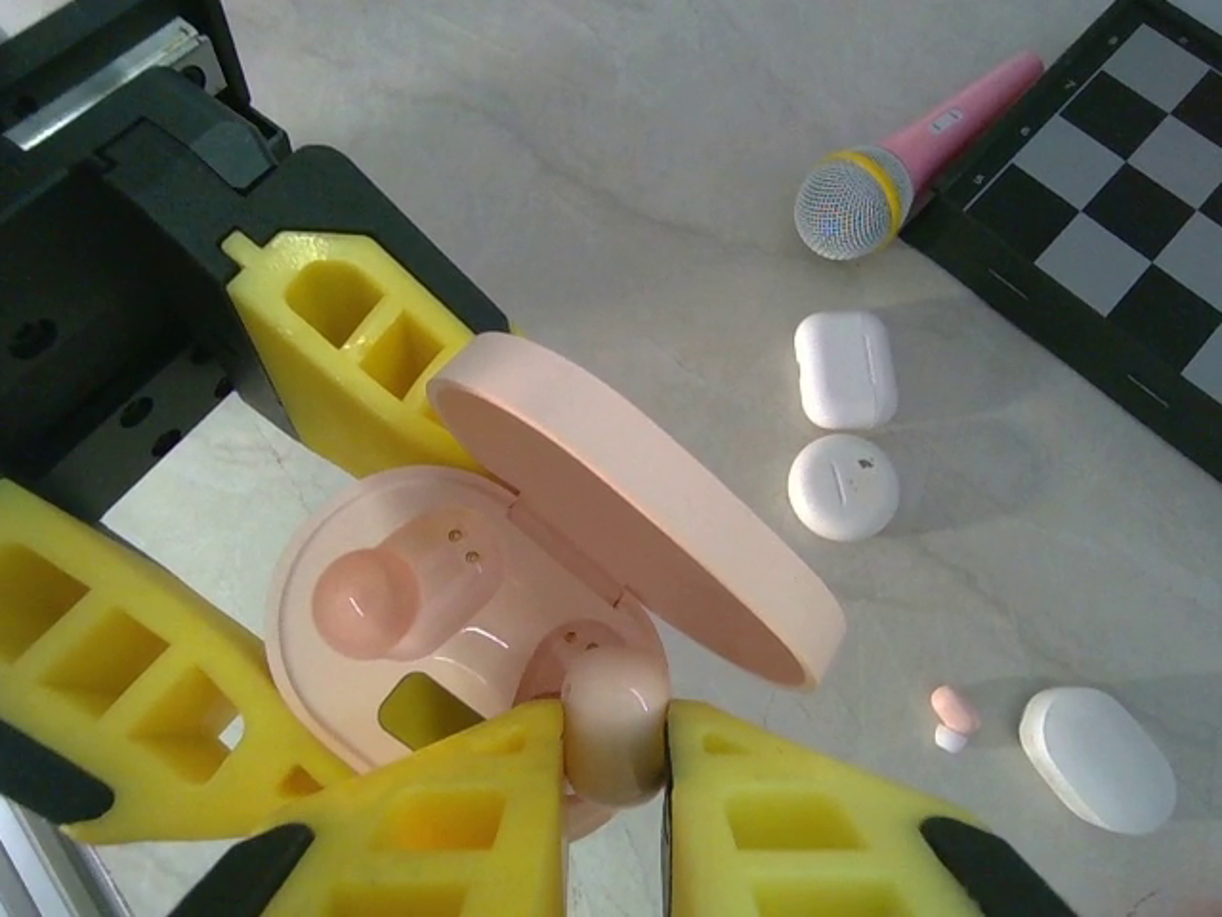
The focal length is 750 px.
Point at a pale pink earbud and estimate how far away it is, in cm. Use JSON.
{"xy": [615, 711], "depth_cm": 8.5}
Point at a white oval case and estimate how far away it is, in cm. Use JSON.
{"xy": [1096, 761], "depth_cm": 29.8}
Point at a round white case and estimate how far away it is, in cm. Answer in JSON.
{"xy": [842, 486], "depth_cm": 33.4}
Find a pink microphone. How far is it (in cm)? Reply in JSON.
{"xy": [917, 144], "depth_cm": 37.0}
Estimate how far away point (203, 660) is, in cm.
8.8
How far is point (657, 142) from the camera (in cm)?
41.1
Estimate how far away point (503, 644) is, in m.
0.099
